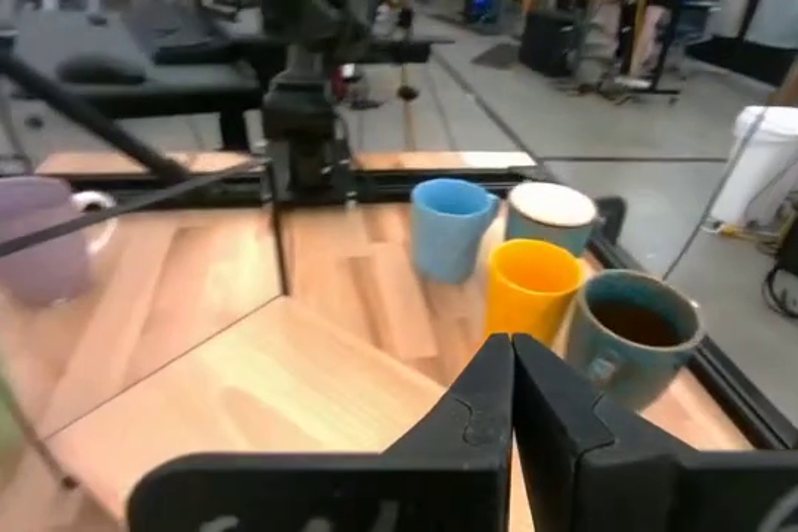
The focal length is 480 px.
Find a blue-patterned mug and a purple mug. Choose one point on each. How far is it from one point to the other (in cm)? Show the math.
Blue-patterned mug: pixel (661, 325), depth: about 42.2 cm
Purple mug: pixel (48, 271), depth: about 44.1 cm
Gap in the image plane: about 56.4 cm
Depth gap = 44.1 - 42.2 = 1.9 cm
Straight-line distance = sqrt(gap in the image plane^2 + depth gap^2) = sqrt(56.4^2 + 1.9^2) = 56.4 cm
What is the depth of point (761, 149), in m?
2.443
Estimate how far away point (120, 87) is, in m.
0.769
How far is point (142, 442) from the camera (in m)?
0.315
